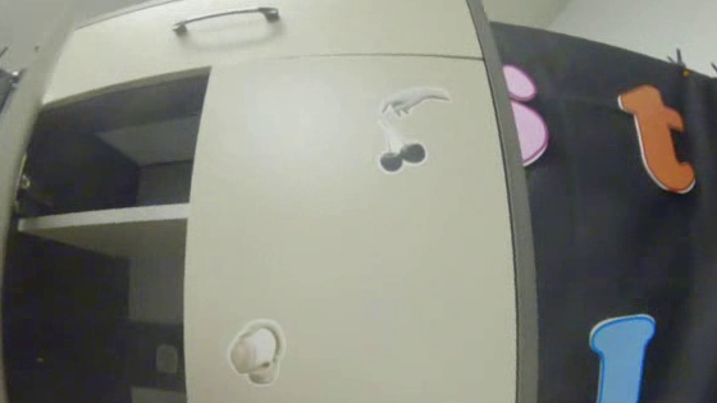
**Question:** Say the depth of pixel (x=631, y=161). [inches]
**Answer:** Roughly 25.4 inches

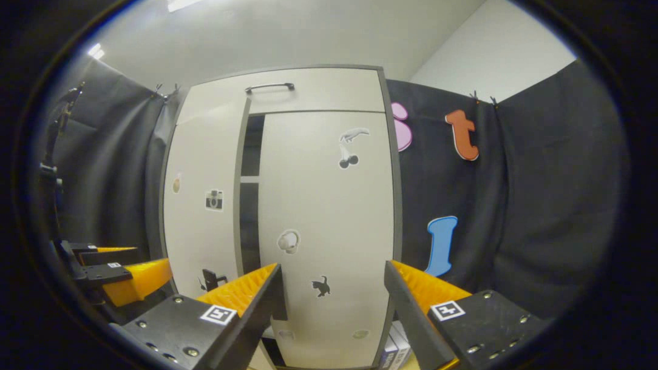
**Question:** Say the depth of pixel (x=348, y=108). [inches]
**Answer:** Roughly 15.6 inches

